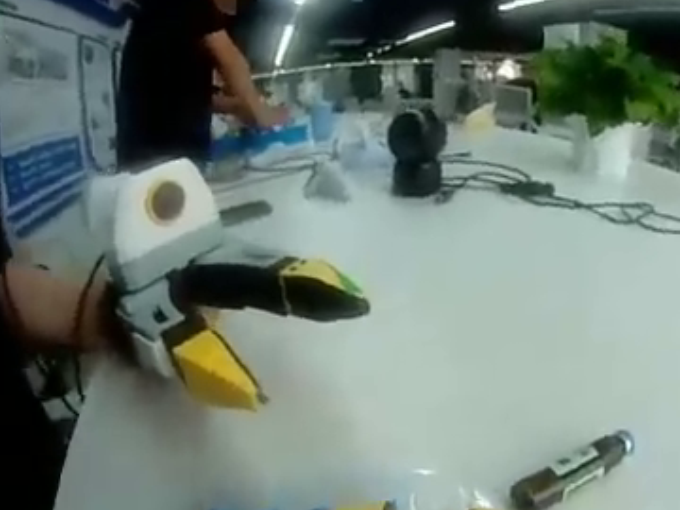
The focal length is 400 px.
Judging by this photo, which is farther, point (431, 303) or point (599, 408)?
point (431, 303)

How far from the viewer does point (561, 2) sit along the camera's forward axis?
343.0 centimetres

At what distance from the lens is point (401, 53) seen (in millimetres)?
4837

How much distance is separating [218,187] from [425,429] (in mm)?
832

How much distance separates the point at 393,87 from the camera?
199.44 inches

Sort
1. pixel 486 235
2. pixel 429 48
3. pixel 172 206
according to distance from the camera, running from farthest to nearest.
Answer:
pixel 429 48 → pixel 486 235 → pixel 172 206

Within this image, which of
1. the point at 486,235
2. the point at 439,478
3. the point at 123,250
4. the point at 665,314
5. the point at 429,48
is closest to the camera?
the point at 439,478

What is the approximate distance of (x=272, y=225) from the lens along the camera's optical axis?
0.572 metres

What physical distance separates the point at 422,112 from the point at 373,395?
0.482 m

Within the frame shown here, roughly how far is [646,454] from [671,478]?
0.068ft

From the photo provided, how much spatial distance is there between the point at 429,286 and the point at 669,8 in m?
4.464

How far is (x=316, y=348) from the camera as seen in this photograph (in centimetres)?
28.1

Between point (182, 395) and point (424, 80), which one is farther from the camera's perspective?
point (424, 80)

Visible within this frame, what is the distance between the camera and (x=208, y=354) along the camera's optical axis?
15.4 centimetres

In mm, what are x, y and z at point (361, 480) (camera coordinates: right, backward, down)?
(6, -172, 108)

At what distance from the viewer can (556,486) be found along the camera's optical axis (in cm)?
12.9

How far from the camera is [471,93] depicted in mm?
4701

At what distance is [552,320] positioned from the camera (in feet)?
0.870

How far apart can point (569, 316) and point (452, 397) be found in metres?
0.127

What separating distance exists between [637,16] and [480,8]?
1970mm

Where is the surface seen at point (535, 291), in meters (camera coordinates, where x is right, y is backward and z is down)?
(0.163, -0.306, 0.029)

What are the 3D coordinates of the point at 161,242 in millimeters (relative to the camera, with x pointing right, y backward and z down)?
(-102, -211, -10)
